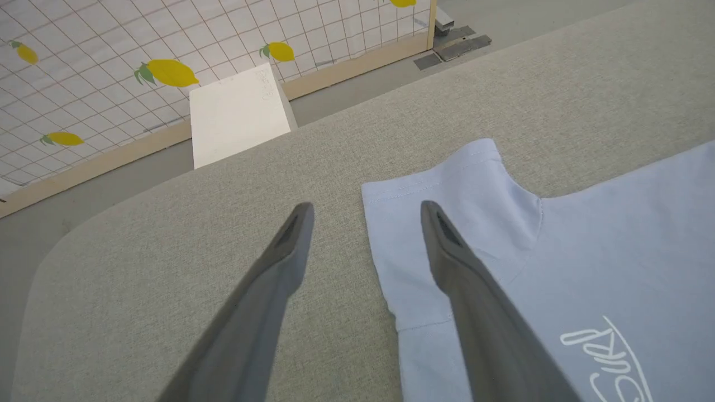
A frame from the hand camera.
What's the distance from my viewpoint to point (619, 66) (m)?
Close to 0.257m.

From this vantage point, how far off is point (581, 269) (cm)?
17.6cm, roughly.

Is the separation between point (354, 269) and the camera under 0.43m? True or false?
true

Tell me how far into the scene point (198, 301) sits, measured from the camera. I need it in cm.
It's roughly 20.7cm from the lens.

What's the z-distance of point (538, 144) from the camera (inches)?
It's roughly 8.9in from the lens.

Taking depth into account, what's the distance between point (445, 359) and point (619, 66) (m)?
They're about 0.322m apart.

